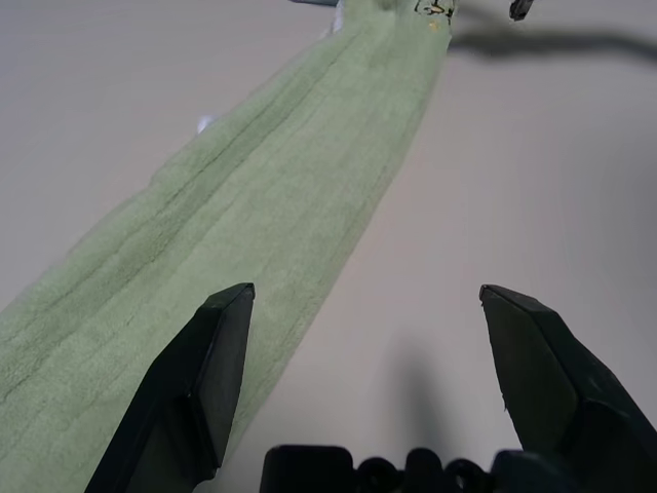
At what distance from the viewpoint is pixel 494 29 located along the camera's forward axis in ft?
1.314

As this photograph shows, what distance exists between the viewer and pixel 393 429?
0.157 m

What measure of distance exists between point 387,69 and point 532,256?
182mm

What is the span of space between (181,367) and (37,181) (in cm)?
22.1

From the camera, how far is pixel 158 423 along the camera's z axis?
6.8cm

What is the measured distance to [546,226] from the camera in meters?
0.230

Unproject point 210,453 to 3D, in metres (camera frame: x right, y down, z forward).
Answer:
(-0.024, 0.042, 0.082)

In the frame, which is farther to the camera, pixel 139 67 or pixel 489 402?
pixel 139 67

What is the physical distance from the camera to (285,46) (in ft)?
1.166

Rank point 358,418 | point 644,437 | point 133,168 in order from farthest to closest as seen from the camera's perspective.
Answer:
point 133,168 > point 358,418 > point 644,437

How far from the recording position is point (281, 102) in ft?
0.886

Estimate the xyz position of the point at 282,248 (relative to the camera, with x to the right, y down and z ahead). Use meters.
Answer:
(-0.022, -0.001, 0.196)

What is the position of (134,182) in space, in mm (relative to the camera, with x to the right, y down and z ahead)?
(-113, -39, 237)

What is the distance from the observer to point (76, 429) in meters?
0.143

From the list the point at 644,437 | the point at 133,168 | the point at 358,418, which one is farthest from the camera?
the point at 133,168

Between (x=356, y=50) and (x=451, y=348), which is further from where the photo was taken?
(x=356, y=50)

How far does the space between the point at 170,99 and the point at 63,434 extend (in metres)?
0.234

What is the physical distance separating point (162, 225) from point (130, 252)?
0.020 metres

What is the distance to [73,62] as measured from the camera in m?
0.329

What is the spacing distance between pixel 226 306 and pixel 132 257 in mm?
113

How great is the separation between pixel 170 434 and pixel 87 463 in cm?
9.3

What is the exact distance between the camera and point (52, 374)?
0.505ft

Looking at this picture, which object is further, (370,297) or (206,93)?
(206,93)
